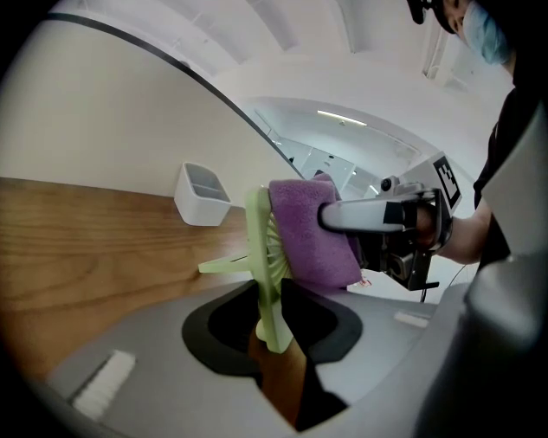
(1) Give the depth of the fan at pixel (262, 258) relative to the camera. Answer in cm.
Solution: 9.6 centimetres
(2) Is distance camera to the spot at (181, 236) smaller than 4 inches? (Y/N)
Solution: N
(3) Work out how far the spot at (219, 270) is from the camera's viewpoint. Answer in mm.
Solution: 124 millimetres
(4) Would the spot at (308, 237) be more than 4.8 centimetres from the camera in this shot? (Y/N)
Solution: Y
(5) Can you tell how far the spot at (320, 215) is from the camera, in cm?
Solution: 11.2 centimetres
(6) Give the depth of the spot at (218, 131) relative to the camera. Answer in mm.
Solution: 259 millimetres
